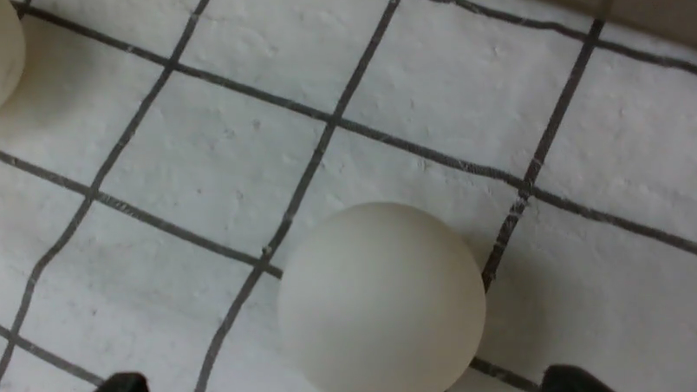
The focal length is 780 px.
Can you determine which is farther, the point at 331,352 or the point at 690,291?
the point at 690,291

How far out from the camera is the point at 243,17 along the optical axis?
209mm

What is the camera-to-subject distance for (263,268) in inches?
7.17

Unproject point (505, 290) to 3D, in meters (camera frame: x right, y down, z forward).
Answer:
(0.034, 0.021, 0.172)

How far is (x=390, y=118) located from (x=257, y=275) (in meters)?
0.05

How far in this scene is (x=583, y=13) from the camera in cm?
19.0

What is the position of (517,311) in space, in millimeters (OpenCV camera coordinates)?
(36, 25, 170)

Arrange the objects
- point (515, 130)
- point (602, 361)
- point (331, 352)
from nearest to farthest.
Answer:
point (331, 352), point (602, 361), point (515, 130)

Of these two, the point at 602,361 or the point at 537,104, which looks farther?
the point at 537,104

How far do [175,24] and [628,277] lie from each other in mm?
130

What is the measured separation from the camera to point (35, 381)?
0.18 metres

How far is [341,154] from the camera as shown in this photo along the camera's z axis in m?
0.19

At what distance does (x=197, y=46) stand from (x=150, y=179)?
0.129ft

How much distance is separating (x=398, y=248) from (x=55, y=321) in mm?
91

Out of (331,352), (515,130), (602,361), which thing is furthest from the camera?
(515,130)

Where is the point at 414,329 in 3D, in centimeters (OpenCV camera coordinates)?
(1.2, 2.4, 14.2)

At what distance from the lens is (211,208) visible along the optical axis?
19.0cm

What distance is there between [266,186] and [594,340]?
0.08 meters

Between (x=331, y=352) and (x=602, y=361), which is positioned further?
(x=602, y=361)

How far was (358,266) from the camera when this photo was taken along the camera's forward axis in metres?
0.14

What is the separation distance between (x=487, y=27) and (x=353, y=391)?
3.87 inches

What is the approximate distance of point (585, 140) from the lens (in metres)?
0.18

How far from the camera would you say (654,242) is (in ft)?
0.56
